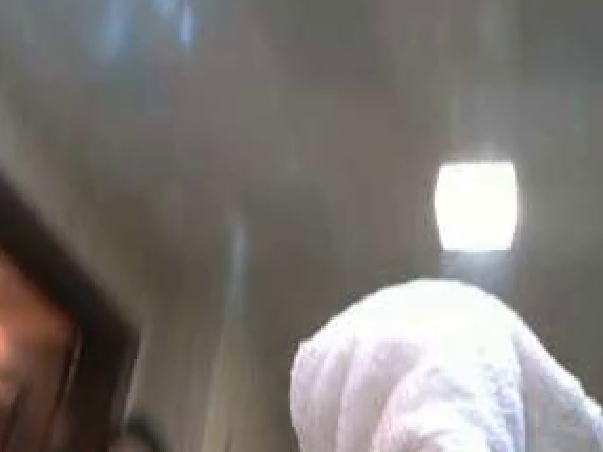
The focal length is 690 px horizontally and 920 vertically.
Which is farther out, the spot at (564,80) or the spot at (192,383)? Answer: the spot at (192,383)
Which is farther out, the spot at (259,305) or the spot at (200,169)? Answer: the spot at (259,305)
What's the depth to the spot at (238,230)? Answer: 7.3 feet
depth of the spot at (435,232) Answer: 6.7 feet
depth of the spot at (274,247) Answer: 7.4 feet
Work out how far the spot at (192,383) is from the spot at (564,80). Answer: 4.7 feet
